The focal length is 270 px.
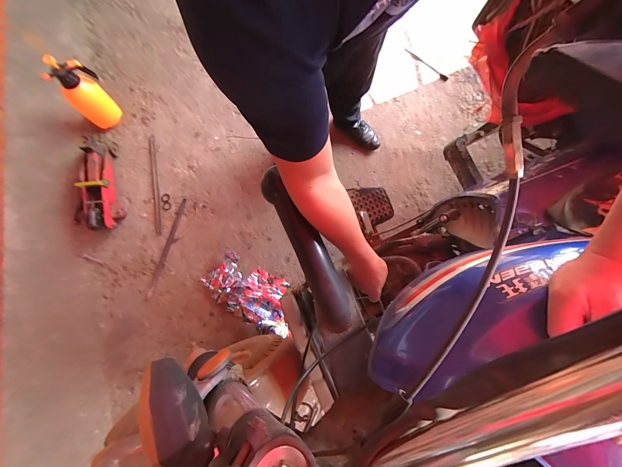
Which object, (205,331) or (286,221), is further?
(205,331)

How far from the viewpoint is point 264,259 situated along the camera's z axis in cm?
122.3

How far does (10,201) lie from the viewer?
107.0cm

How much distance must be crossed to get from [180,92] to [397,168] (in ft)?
3.850

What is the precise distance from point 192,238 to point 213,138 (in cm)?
50.4

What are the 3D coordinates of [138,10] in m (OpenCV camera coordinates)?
(-0.949, -1.228, 1.471)

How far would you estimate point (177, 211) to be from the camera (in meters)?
1.237

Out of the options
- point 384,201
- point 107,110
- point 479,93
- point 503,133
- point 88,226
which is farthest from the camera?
point 479,93

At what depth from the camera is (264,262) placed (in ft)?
3.999

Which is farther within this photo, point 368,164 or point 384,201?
point 368,164

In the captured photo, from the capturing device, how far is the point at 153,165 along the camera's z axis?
125.9 centimetres

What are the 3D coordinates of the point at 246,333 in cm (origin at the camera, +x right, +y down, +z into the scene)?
(-28.0, 43.5, 116.4)

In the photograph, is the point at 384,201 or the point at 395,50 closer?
the point at 384,201

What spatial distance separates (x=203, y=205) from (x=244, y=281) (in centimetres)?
42.6

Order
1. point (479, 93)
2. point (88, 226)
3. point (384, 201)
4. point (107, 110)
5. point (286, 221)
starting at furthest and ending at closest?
point (479, 93)
point (107, 110)
point (88, 226)
point (384, 201)
point (286, 221)

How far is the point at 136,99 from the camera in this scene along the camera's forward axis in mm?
1370

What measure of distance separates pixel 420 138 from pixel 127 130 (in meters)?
1.470

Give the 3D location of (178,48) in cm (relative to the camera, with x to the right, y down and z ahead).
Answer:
(-70.2, -98.4, 141.8)

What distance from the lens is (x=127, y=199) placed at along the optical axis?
1.187 meters

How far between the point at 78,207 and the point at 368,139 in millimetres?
1315

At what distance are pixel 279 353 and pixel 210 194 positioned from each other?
846 mm

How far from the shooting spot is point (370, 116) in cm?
138.4

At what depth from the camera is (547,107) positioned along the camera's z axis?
67.3 centimetres
